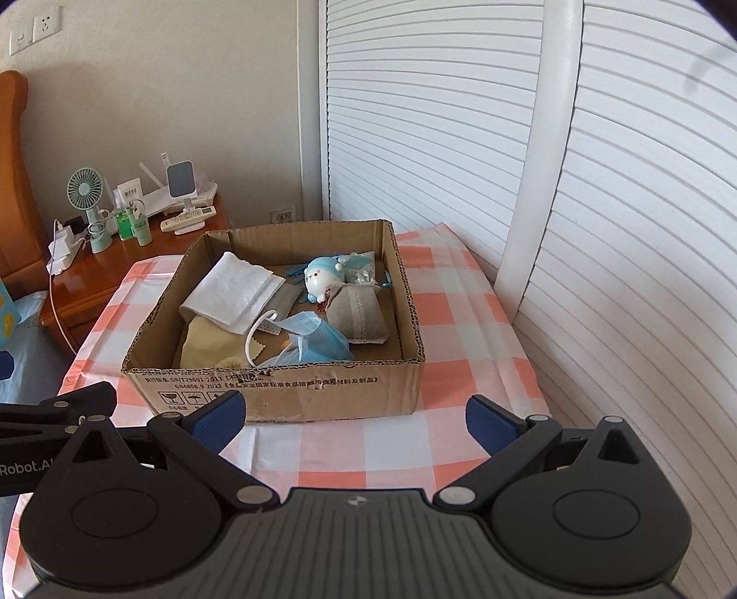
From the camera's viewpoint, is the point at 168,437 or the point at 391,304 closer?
the point at 168,437

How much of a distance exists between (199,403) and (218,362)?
0.054 metres

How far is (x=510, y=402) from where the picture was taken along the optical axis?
0.991ft

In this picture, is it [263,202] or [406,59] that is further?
[263,202]

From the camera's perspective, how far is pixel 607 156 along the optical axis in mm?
237

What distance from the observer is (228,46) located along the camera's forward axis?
66.8 cm

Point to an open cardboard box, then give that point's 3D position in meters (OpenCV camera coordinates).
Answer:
(285,391), at (-0.054, 0.058, 0.258)

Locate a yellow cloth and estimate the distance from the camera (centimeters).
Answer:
(207, 340), 31.4 centimeters

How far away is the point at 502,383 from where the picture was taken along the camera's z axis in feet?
1.049

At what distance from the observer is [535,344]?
41.5cm

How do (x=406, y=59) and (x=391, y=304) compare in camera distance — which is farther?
(x=406, y=59)

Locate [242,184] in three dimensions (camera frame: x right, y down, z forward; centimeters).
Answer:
(-34.6, -40.4, 96.3)

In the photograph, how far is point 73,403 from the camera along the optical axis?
10.7 cm

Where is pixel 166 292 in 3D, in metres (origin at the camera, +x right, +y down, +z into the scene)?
(-0.201, -0.025, 0.327)

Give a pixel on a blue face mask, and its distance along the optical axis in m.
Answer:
(313, 340), 0.253 m

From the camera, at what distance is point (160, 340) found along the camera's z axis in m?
0.306

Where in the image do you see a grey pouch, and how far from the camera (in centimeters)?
(359, 313), 34.1 centimeters

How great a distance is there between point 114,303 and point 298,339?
37.1 cm

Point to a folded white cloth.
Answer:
(230,290)

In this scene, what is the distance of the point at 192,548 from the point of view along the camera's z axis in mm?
40

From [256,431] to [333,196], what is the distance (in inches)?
33.77

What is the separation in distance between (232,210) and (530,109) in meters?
0.907

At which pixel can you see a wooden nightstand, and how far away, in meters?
[92,272], 0.596 meters
